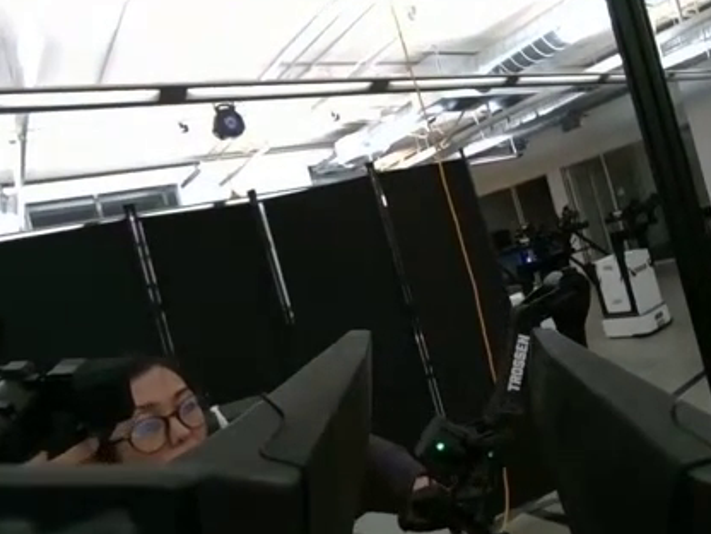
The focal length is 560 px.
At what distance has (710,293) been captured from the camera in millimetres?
652

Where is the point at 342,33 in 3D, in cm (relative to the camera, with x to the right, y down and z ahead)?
(-8.5, -161.6, 378.0)

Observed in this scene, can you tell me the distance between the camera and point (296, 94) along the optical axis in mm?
3101

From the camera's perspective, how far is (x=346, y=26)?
3721mm

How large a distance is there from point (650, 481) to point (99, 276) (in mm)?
2265

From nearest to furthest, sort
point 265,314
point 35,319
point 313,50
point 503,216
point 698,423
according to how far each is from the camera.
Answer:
point 698,423 < point 35,319 < point 265,314 < point 313,50 < point 503,216

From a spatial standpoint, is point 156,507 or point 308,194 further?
point 308,194

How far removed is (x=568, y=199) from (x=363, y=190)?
3102 mm

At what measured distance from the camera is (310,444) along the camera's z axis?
63mm

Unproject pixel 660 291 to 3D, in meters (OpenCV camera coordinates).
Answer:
(3.068, 0.250, 5.293)

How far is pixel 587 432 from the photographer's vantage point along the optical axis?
0.077 meters

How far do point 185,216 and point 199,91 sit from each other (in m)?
0.796

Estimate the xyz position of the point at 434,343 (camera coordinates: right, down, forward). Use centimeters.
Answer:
(39.6, 37.5, 269.8)

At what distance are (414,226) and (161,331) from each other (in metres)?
1.239

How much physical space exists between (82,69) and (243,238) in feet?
6.438

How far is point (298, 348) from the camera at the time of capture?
2.430 m

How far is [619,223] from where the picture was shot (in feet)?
16.371

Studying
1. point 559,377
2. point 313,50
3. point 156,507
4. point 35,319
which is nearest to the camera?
point 156,507

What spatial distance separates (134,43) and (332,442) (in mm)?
3796

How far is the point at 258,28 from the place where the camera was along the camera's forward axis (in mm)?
3525

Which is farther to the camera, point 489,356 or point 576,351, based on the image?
point 489,356

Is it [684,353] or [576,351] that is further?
[684,353]

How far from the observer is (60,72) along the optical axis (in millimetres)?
3452
